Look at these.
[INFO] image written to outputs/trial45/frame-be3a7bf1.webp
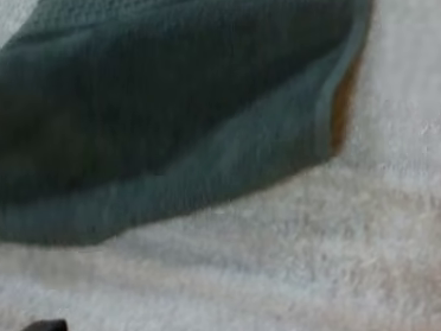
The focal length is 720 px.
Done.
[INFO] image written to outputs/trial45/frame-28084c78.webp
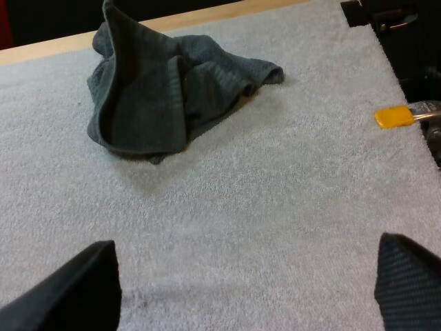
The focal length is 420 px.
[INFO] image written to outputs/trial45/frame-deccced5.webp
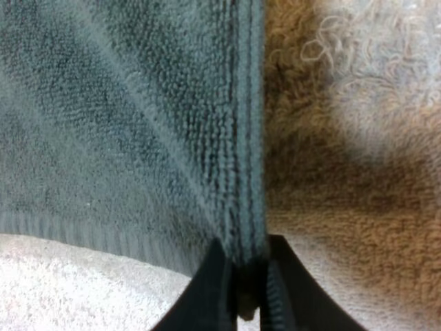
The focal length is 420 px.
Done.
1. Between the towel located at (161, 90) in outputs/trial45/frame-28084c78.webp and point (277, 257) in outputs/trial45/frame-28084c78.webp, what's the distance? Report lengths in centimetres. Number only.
26.3
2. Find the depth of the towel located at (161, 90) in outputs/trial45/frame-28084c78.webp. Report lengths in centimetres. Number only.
51.6
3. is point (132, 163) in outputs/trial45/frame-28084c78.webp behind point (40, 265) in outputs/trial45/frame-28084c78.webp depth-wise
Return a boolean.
True
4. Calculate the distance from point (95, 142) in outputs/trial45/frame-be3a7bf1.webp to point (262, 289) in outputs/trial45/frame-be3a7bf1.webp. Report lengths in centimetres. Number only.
12.9
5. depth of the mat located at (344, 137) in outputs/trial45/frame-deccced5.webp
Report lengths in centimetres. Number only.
14.7
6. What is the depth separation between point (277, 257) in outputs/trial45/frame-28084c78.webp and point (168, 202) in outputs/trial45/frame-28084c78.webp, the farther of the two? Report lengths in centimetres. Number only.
6.0
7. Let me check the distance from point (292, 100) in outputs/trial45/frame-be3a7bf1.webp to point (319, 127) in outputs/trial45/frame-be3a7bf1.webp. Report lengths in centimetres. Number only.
2.2
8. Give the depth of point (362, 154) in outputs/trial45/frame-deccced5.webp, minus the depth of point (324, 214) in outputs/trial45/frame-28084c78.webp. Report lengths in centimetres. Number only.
-24.0
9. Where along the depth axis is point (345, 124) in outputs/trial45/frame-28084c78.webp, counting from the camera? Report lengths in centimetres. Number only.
45.5
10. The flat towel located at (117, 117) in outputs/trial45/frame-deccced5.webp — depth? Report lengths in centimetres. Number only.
15.7
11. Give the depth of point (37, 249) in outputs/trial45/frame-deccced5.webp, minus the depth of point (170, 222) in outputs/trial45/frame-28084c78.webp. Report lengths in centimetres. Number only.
-16.6
